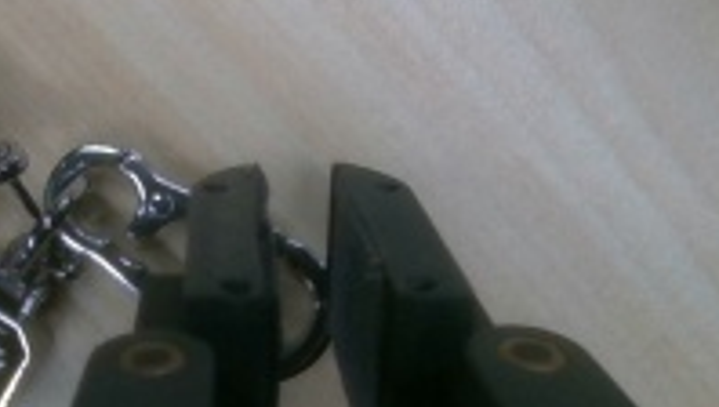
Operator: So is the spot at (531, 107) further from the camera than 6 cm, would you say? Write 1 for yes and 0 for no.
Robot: 1
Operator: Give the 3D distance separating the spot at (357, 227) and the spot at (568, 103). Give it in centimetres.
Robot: 5.9 cm
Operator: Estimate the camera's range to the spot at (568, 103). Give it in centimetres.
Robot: 13.2 cm
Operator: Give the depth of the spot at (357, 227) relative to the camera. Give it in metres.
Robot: 0.087 m
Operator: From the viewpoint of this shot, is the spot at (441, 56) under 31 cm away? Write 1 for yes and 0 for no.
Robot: 1
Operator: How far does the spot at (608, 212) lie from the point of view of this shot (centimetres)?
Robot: 13.6 cm
